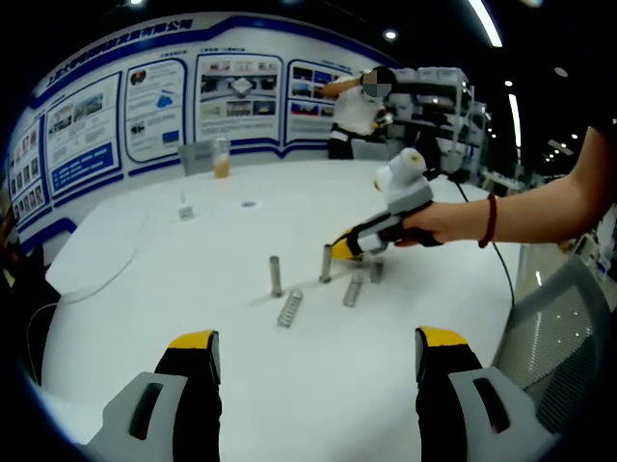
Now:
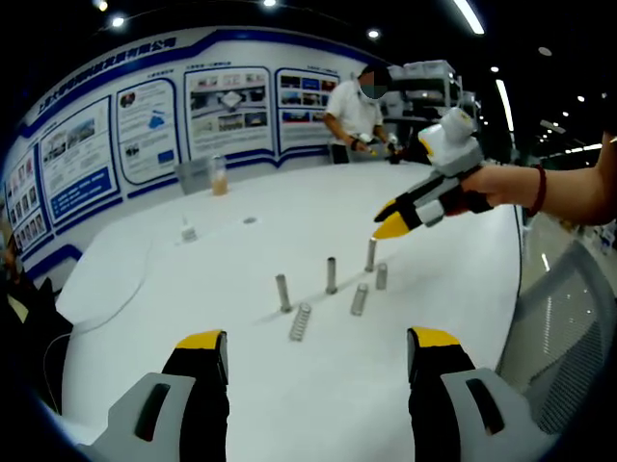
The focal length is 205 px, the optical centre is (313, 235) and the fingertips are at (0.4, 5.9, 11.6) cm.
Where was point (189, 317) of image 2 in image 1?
[178, 295]
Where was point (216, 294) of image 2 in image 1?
[207, 273]
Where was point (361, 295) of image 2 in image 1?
[354, 287]
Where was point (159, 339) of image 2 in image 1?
[147, 315]
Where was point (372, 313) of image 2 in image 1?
[366, 305]
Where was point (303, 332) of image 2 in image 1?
[293, 319]
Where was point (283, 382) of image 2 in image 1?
[269, 369]
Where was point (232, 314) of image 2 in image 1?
[222, 296]
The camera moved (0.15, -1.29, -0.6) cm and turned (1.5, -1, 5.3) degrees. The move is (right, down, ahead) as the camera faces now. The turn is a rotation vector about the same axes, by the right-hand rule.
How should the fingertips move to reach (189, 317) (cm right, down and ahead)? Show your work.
In image 1: (178, 295)
Lens distortion: too large to triangulate
Depth by eye ≈ 24.4 cm
Right of the camera ≈ -18.3 cm
Down from the camera ≈ 12.0 cm
Offset = (right, down, depth) - fingertips = (-18.3, 12.0, 24.4) - (0.4, 5.9, 11.6) = (-18.7, 6.1, 12.8) cm
Between the fingers? no
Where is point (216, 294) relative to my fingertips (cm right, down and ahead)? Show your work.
In image 1: (207, 273)
Lens distortion: too large to triangulate
Depth by eye ≈ 29.0 cm
Right of the camera ≈ -15.4 cm
Down from the camera ≈ 9.3 cm
Offset = (right, down, depth) - fingertips = (-15.4, 9.3, 29.0) - (0.4, 5.9, 11.6) = (-15.8, 3.4, 17.4) cm
Between the fingers? no
